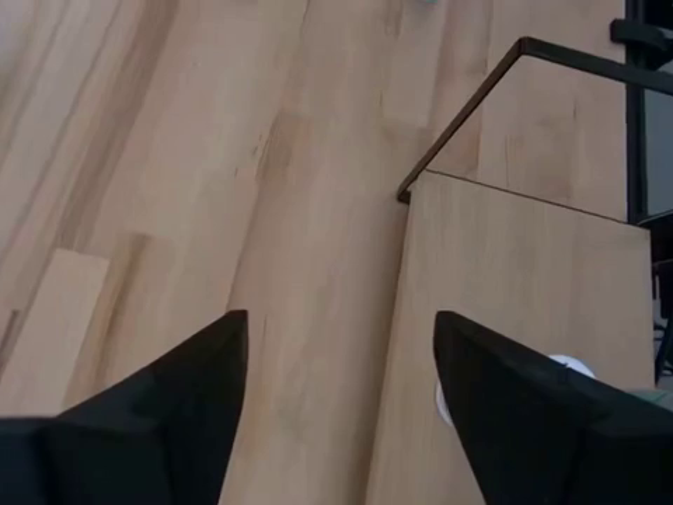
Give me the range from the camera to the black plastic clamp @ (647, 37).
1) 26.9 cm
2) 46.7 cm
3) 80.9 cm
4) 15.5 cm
2) 46.7 cm
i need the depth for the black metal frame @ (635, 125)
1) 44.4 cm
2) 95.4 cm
1) 44.4 cm
